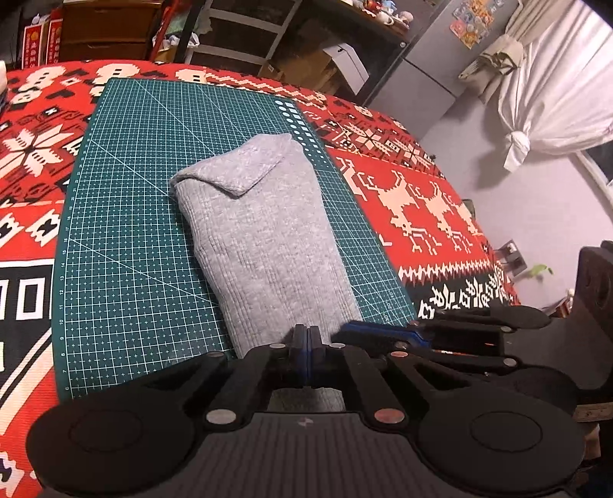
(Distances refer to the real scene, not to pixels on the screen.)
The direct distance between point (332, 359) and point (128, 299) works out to 13.3 centimeters.
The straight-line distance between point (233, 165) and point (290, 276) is 9.6 centimeters.
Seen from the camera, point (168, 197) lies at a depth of 21.0 centimeters.
